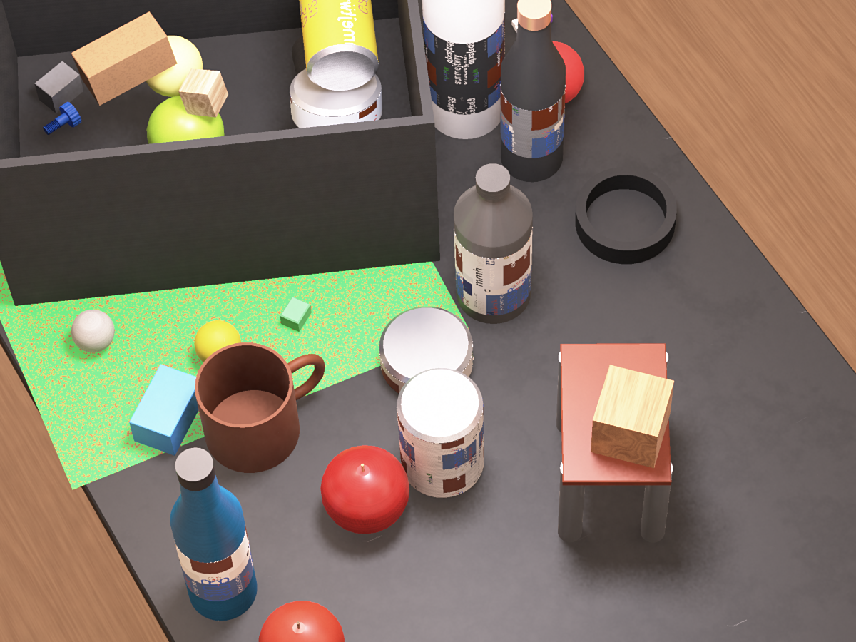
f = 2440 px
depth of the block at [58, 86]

2.37 meters.

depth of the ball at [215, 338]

2.20 meters.

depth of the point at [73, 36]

2.41 meters.

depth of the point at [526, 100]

2.22 meters.

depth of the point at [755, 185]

3.46 meters.

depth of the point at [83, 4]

2.37 meters.

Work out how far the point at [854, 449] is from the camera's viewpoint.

2.17 meters.

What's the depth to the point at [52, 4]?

2.36 meters.

